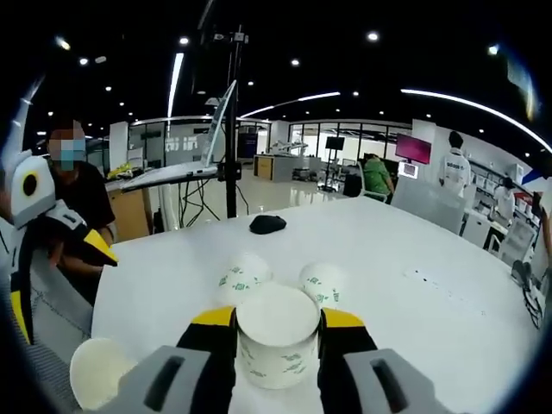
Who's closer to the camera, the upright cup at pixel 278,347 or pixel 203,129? the upright cup at pixel 278,347
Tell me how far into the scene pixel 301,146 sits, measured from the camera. ~16.0 feet
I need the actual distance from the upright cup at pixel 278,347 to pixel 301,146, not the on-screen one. ~17.5 feet
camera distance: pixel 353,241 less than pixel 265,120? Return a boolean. true
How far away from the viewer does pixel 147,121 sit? ~13.6 feet
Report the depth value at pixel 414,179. ~2.6 feet
